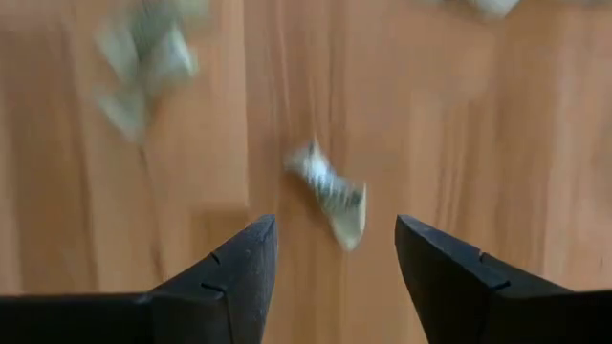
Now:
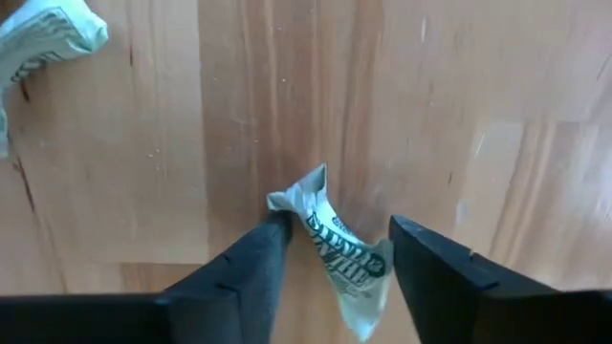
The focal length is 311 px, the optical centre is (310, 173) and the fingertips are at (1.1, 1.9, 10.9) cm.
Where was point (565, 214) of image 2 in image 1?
[482, 192]
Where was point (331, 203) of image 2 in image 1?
[325, 160]
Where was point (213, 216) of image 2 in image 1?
[252, 174]
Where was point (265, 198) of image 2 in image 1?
[283, 158]
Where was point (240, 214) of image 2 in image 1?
[266, 171]
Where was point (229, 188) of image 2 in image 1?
[262, 154]
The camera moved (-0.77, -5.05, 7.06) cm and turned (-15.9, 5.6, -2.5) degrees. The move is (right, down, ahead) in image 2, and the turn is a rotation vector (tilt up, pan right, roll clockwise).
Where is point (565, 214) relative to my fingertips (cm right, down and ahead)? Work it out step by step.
In image 1: (482, 192)
Lens distortion: small
Corrected for the turn = (482, 192) rotated by (15.9, -5.6, 2.5) degrees = (448, 112)
Shift in x = 448 - 565 = -117 px
Pixels from centre = 448 - 310 = 138 px
Depth = (focal length × move right - pixels from centre × move ahead) / shift = (311 × (-0.77) - 138 × 7.06) / (-117) = (-239.47 - 974.28) / (-117) = -1213.75 / (-117) = 10.4 cm
Right of the camera ≈ 8.7 cm
Down from the camera ≈ 1.4 cm
Offset = (right, down, depth) - fingertips = (8.7, 1.4, 10.4) - (1.1, 1.9, 10.9) = (7.6, -0.5, -0.5) cm
Would closing now pinch that exact spot? no
